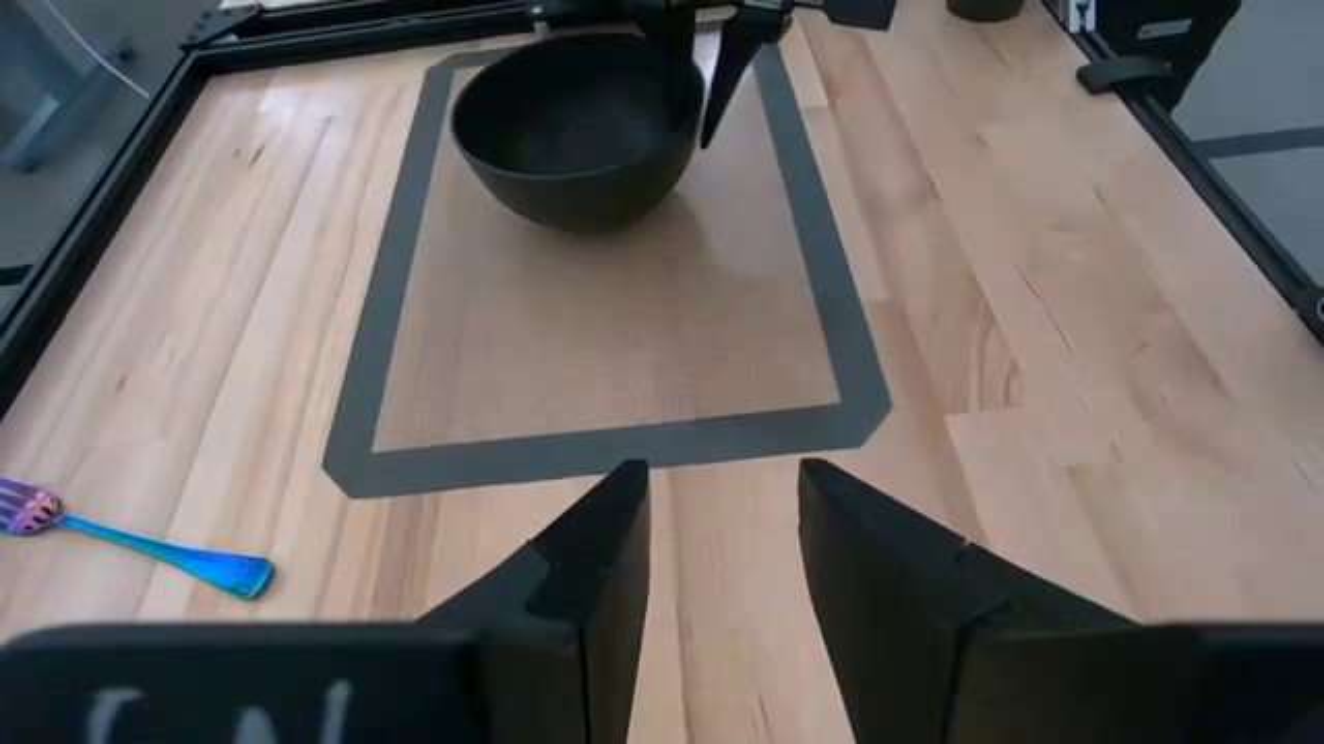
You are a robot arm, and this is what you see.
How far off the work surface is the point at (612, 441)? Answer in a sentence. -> Relative to the work surface, the height of the point at (612, 441) is 0.000 metres.
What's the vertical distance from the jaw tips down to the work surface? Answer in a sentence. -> The fingertips are 0.192 metres off the work surface.
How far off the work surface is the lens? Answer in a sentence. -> The lens's height over the work surface is 0.293 metres.
